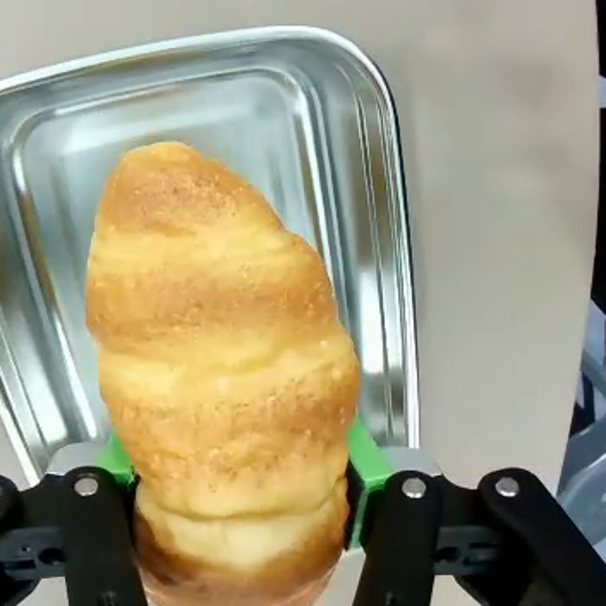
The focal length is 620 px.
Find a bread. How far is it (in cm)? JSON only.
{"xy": [225, 351], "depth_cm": 9.8}
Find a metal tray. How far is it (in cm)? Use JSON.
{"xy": [282, 102], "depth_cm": 20.9}
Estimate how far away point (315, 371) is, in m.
0.101
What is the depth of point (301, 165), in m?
0.215
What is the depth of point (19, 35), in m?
0.195
